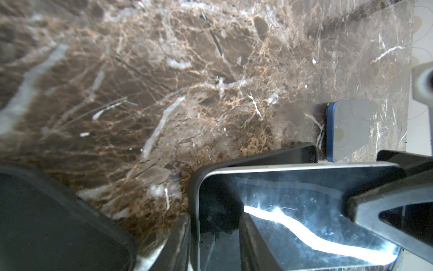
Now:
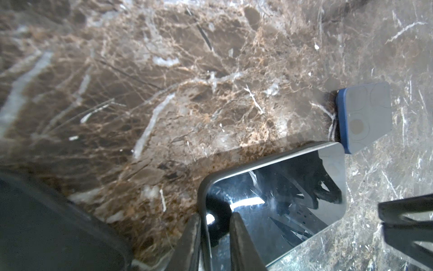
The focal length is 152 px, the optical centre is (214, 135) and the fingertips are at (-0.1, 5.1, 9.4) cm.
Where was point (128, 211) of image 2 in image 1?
[133, 208]
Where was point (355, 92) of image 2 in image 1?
[342, 107]
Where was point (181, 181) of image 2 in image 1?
[185, 181]
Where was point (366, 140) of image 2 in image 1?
[345, 148]
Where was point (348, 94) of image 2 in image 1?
[337, 108]
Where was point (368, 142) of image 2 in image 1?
[348, 152]
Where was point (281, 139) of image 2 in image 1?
[276, 146]
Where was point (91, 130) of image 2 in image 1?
[103, 127]
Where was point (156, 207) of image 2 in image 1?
[160, 205]
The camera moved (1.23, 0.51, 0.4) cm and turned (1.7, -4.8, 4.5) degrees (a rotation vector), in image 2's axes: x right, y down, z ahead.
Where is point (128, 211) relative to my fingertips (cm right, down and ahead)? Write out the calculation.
Match in image 1: (133, 208)
Lens distortion: small
Without the rotation = (133, 208) rotated by (-1.7, 4.8, -4.5) degrees = (154, 216)
Shift in x = 154 - 128 = 26 px
Pixels from centre = 154 - 214 = -60 px
Depth = (focal length * move right - pixels from centre * move ahead) / shift = (152 * 1.23 - (-60) * 0.4) / 26 = (186.96 - (-24)) / 26 = 210.96 / 26 = 8.1 cm
Right of the camera ~ -4.6 cm
Down from the camera ~ 3.8 cm
Offset = (right, down, depth) - fingertips = (-4.6, 3.8, 8.1) - (-0.1, 5.1, 9.4) = (-4.5, -1.3, -1.3) cm
Is that point where the fingertips would close? maybe
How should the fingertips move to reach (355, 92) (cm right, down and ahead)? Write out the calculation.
Match in image 1: (342, 107)
Lens distortion: small
Without the rotation = (342, 107) rotated by (-1.7, 4.8, -4.5) degrees = (362, 98)
Shift in x = 362 - 355 = 7 px, too small to triangulate
Depth ~ 17.7 cm
Right of the camera ~ 16.5 cm
Down from the camera ~ -4.6 cm
Offset = (right, down, depth) - fingertips = (16.5, -4.6, 17.7) - (-0.1, 5.1, 9.4) = (16.6, -9.7, 8.3) cm
Is that point where the fingertips would close? no
